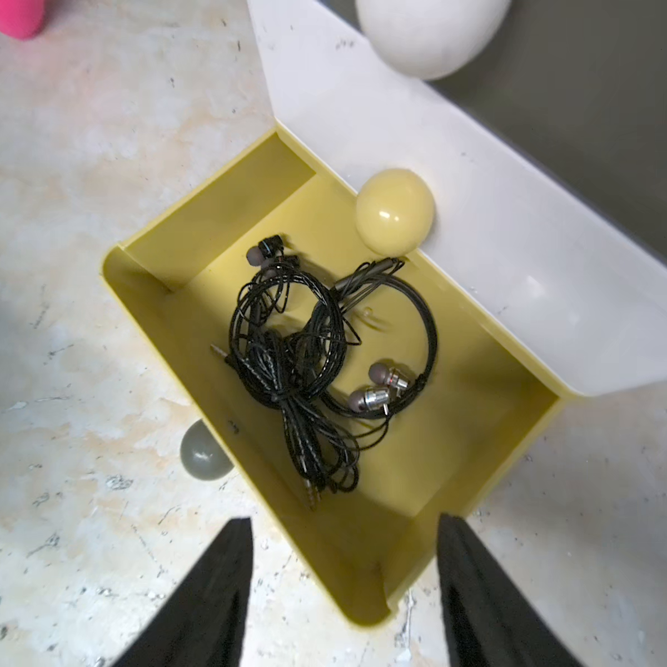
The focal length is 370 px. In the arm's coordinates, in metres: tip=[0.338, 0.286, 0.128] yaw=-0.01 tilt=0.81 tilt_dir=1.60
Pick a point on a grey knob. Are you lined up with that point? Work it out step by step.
Grey knob: at (207, 464)
Where the gripper would land if lowered straight down: (344, 503)
Offset right in the image ~ -0.063 m
Offset up in the image ~ 0.017 m
Image right, in the arm's axes = (cos(yaw), sin(yaw)) = (cos(-0.01), sin(-0.01)) = (1.000, -0.010)
Image up, in the arm's axes = (-sin(yaw), cos(yaw)) = (0.010, 1.000)
Move = offset right * image right + offset up * image up = -0.063 * (1.000, -0.010) + 0.017 * (0.010, 1.000) = (-0.063, 0.018) m
Goal = tip + move = (0.338, 0.286) + (-0.063, 0.018) = (0.275, 0.304) m
Length of the move = sqrt((-0.063)**2 + 0.018**2) = 0.066 m
Lined up (within 0.02 m)? 0.066 >= 0.02, so no
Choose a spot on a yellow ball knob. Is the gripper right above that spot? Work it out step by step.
Yellow ball knob: at (396, 204)
Where the gripper would land if lowered straight down: (344, 503)
Offset right in the image ~ 0.019 m
Offset up in the image ~ 0.093 m
Image right, in the arm's axes = (cos(yaw), sin(yaw)) = (cos(-0.01), sin(-0.01)) = (1.000, -0.010)
Image up, in the arm's axes = (-sin(yaw), cos(yaw)) = (0.010, 1.000)
Move = offset right * image right + offset up * image up = 0.019 * (1.000, -0.010) + 0.093 * (0.010, 1.000) = (0.020, 0.093) m
Goal = tip + move = (0.338, 0.286) + (0.020, 0.093) = (0.358, 0.379) m
Length of the move = sqrt(0.020**2 + 0.093**2) = 0.095 m
Lined up (within 0.02 m)? 0.095 >= 0.02, so no
